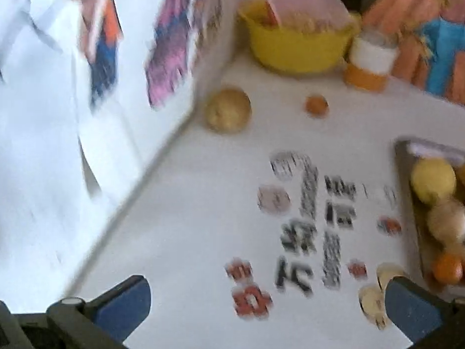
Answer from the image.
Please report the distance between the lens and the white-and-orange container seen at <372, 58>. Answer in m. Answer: about 0.581 meters
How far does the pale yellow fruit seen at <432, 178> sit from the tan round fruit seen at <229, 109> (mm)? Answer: about 250 millimeters
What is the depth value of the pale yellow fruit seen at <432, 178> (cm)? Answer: about 39.1 centimeters
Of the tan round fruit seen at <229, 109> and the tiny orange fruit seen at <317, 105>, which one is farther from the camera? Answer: the tiny orange fruit
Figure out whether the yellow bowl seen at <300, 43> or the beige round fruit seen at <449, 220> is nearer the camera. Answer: the beige round fruit
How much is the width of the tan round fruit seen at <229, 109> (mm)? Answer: about 58 millimeters
